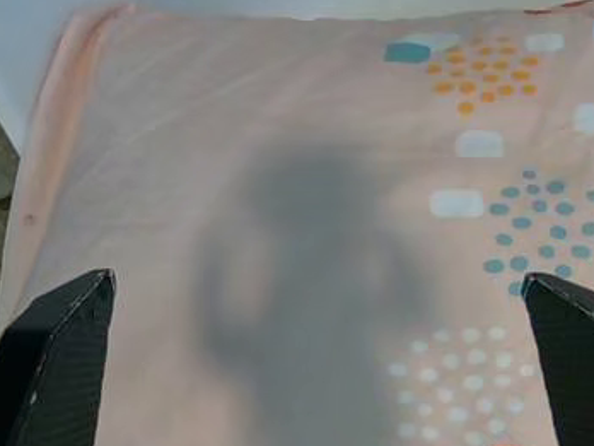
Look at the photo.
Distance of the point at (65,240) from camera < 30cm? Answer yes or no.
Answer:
No.
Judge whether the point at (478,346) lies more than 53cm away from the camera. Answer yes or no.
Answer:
No.
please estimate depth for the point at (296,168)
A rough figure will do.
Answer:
37cm.
